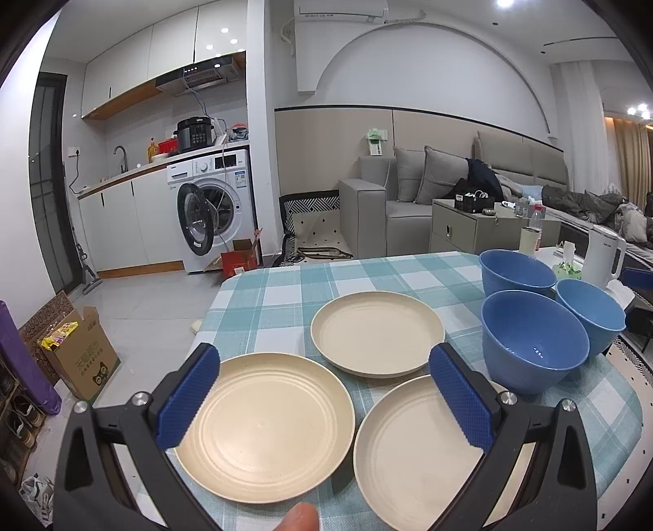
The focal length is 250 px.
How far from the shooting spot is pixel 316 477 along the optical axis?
16.1cm

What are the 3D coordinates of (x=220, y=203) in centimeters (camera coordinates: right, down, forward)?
(-69.3, -45.7, 153.3)

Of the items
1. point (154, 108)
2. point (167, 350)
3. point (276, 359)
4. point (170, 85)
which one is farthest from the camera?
point (154, 108)

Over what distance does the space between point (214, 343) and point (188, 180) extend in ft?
4.868

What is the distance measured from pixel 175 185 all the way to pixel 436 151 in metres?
1.875

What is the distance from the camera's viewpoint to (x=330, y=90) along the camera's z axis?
1766 millimetres

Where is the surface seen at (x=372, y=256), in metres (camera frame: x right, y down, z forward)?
(0.308, -0.098, 1.585)

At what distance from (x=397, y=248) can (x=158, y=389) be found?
1.594 meters

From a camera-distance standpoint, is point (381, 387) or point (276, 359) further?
point (276, 359)

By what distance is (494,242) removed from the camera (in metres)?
0.917

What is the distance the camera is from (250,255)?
152.1 cm

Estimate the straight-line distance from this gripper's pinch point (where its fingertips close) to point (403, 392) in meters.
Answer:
0.169

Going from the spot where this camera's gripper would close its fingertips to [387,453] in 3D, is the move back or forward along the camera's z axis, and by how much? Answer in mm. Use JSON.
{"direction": "forward", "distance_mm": 57}

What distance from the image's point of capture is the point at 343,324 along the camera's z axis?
39.3cm

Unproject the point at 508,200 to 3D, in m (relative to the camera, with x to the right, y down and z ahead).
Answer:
(1.335, -0.513, 1.405)

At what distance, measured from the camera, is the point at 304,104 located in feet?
5.931

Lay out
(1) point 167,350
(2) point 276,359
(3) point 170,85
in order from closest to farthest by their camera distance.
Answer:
(2) point 276,359 → (1) point 167,350 → (3) point 170,85

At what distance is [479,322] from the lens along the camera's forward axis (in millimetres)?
365

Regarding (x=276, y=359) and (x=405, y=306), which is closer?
(x=276, y=359)

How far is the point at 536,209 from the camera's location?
73.6cm

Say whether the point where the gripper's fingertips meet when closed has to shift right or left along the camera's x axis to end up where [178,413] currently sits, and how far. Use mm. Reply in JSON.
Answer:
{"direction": "left", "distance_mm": 50}

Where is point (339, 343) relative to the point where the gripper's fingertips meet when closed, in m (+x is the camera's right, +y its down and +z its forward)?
(0.022, 0.069, 0.222)

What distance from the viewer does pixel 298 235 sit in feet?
7.347

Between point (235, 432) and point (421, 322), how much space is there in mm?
306

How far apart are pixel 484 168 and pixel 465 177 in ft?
0.583

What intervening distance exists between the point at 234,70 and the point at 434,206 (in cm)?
186.9

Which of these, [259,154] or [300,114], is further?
[300,114]
